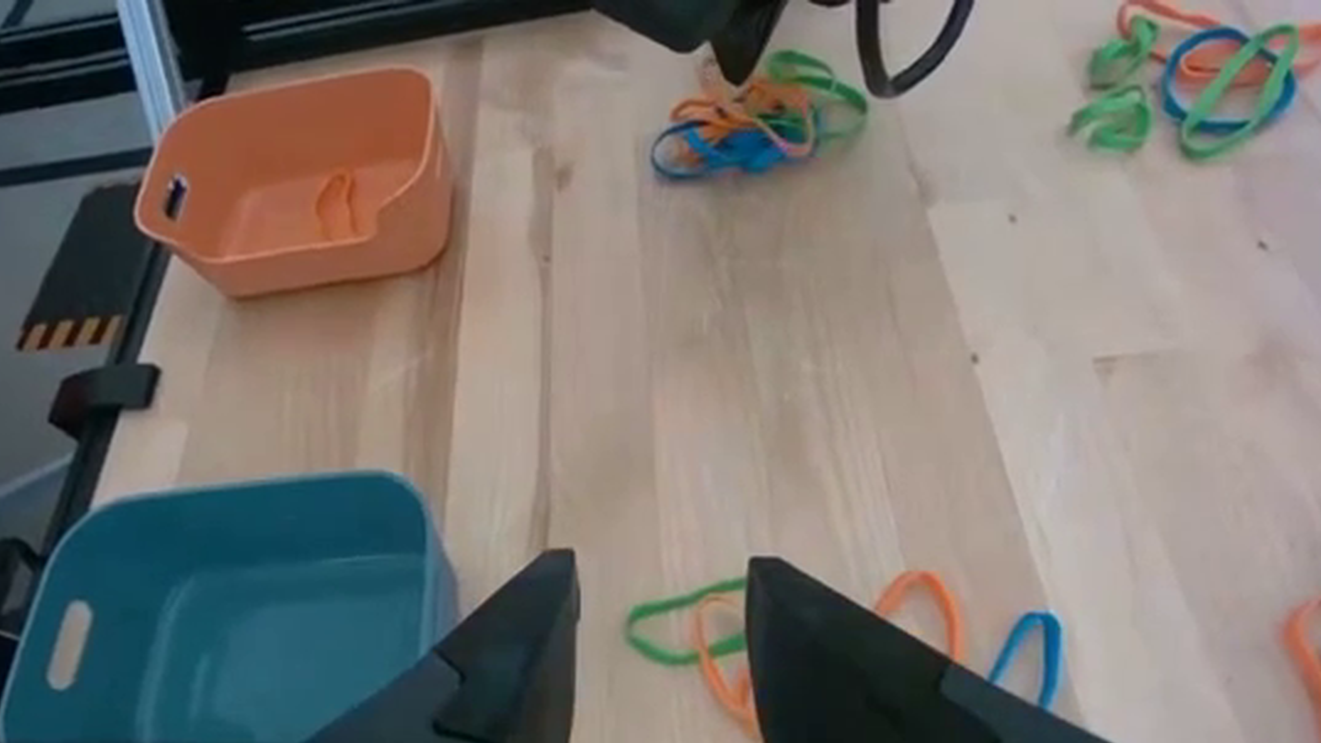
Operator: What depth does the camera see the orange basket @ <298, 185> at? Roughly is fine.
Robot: 47 cm
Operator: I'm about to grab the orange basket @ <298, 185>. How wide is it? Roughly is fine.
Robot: 16 cm
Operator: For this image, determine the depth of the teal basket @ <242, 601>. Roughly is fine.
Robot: 34 cm
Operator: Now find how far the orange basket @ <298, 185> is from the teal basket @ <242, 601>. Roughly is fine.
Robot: 26 cm
